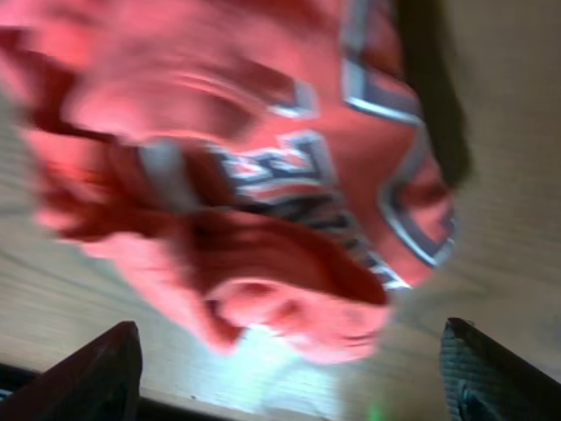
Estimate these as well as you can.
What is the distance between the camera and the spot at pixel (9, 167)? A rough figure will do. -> Maybe 0.28 meters.
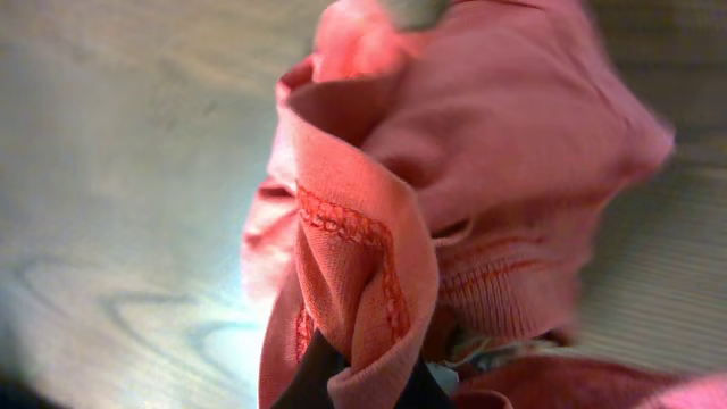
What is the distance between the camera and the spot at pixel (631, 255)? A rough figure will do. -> Maybe 0.22 meters.
